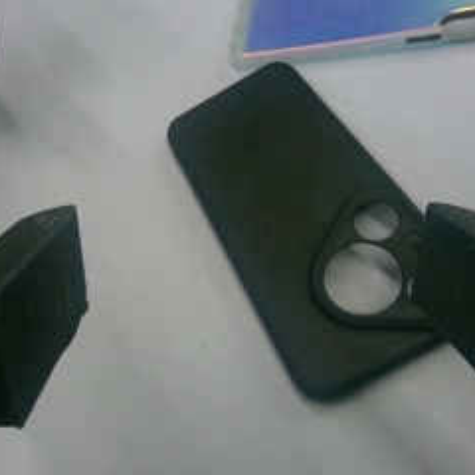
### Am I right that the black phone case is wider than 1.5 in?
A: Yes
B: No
A

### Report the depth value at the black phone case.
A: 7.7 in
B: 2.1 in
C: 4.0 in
A

